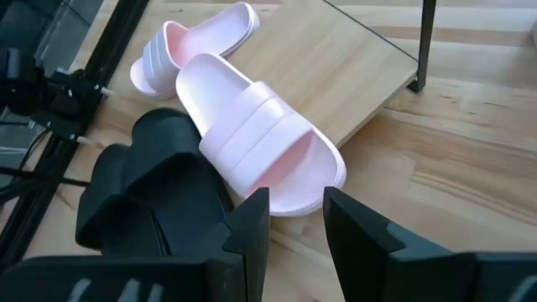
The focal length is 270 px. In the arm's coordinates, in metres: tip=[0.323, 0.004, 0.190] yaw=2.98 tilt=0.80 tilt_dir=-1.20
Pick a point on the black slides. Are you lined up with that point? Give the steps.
Black slides: at (159, 184)
Going straight down, the gripper lands at: (375, 222)
Error right in the image ≈ -0.217 m
Error up in the image ≈ 0.042 m
Image right, in the arm's axes = (cos(yaw), sin(yaw)) = (cos(2.98), sin(2.98)) = (-0.987, 0.161)
Image up, in the arm's axes = (-sin(yaw), cos(yaw)) = (-0.161, -0.987)
Move = error right × image right + error up × image up = -0.217 × (-0.987, 0.161) + 0.042 × (-0.161, -0.987) = (0.207, -0.076) m
Goal = tip + move = (0.323, 0.004) + (0.207, -0.076) = (0.530, -0.072) m
Distance to move = √(0.207² + (-0.076)²) = 0.221 m
Lined up (within 0.02 m)? 0.221 ≥ 0.02, so no
